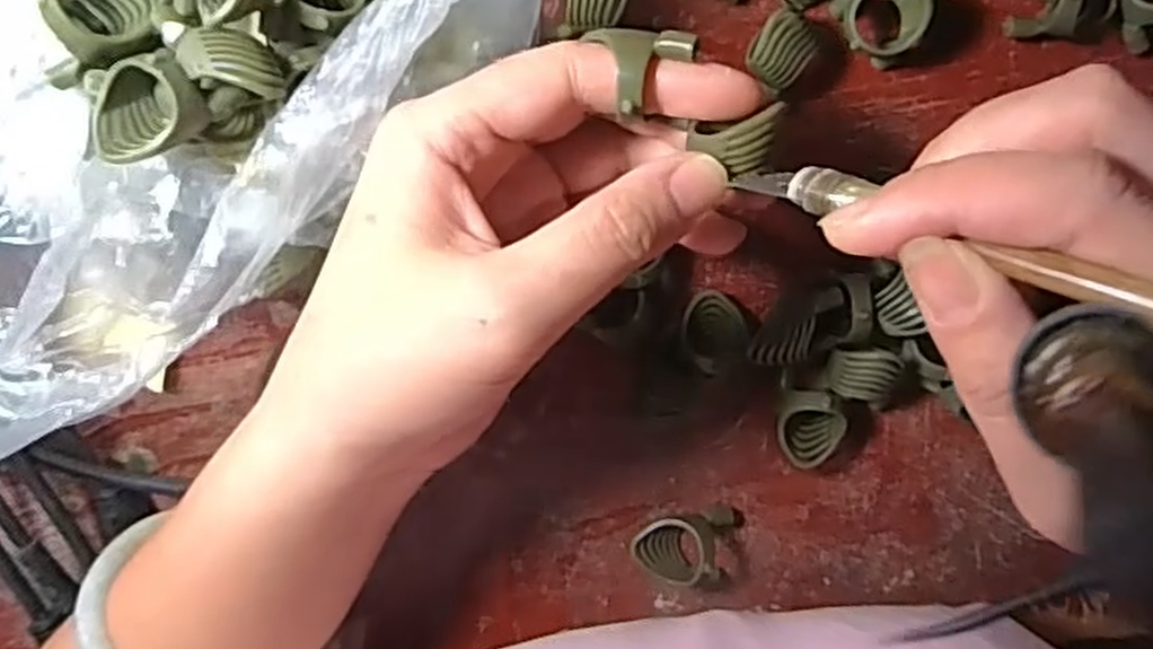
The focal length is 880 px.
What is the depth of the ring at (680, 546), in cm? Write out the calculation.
Opposite edges: (635, 536), (732, 535)
Real span ≈ 3.3 cm
Span in pixels = √((732 − 635)² + (536 − 535)²) = 97 px
Distance from the camera = focal length × real span / span in pixels = 880 × 3.3 / 97 = 29.9 cm
